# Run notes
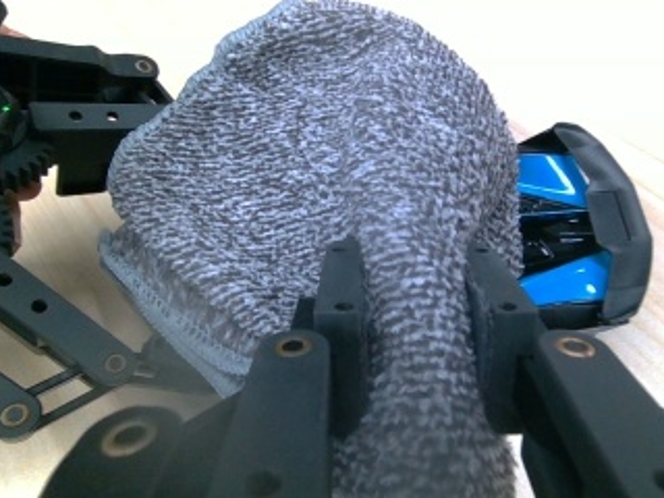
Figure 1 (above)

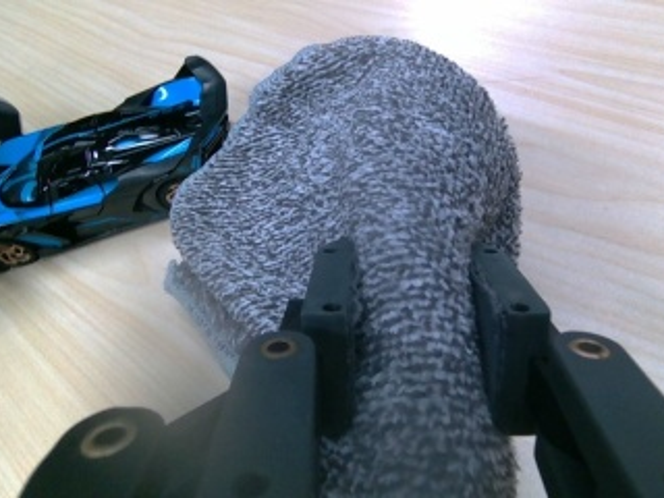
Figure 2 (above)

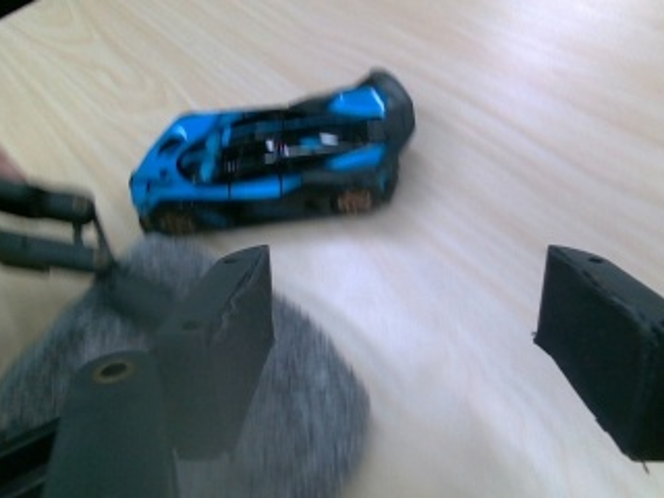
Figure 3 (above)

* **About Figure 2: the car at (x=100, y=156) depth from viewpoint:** 209mm
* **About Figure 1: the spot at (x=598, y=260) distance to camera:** 122mm
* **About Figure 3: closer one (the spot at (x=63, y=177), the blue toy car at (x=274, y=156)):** the blue toy car at (x=274, y=156)
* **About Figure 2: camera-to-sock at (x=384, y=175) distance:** 103mm
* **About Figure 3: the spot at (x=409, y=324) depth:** 188mm
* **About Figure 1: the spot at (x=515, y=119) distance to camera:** 187mm
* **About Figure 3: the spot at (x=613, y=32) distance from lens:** 254mm
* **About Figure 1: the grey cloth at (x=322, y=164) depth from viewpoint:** 127mm
